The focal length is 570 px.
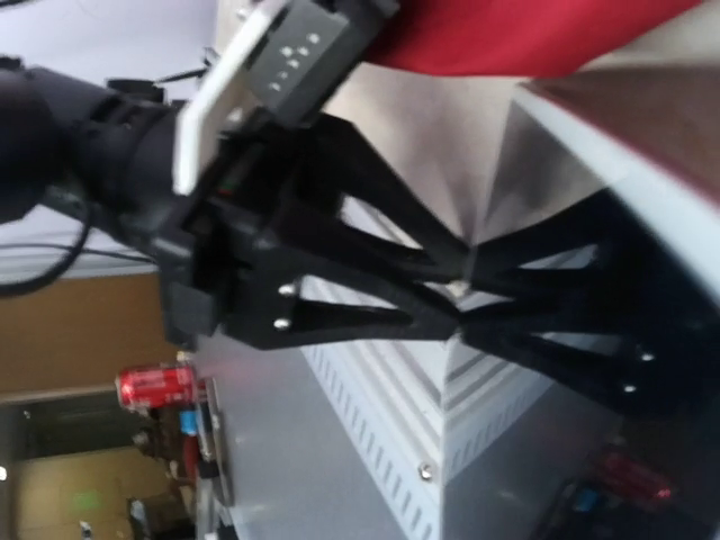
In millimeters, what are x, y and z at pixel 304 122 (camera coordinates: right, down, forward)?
(-15, -44, 168)

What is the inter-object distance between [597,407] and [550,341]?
28mm

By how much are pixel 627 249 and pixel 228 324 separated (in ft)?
0.46

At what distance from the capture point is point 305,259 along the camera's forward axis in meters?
0.18

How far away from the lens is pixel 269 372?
48.7cm

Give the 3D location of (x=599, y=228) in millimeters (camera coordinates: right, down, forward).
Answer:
(72, -12, 161)

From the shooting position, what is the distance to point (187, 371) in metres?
0.83

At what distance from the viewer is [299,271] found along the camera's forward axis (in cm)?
18.6

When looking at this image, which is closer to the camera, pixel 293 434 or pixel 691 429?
pixel 691 429

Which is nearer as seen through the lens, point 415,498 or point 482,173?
point 482,173

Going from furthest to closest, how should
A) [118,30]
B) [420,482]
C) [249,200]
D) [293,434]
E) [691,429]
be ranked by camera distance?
[118,30] → [293,434] → [420,482] → [249,200] → [691,429]

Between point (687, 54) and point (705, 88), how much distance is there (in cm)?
1.1

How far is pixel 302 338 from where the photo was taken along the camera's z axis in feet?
0.70

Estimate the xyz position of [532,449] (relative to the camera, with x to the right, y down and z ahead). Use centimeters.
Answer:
(6.3, 6.4, 19.5)

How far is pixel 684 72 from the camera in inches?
5.26

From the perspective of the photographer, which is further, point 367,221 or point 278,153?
point 367,221

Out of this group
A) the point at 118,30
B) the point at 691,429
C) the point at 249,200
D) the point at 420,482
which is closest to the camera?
the point at 691,429

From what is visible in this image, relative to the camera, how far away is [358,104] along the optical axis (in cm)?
30.8

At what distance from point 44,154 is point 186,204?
56mm

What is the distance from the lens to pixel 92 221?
0.679ft

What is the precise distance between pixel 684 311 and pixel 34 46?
2.395 ft

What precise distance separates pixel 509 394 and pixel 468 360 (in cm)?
2.7

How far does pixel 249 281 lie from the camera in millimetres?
193
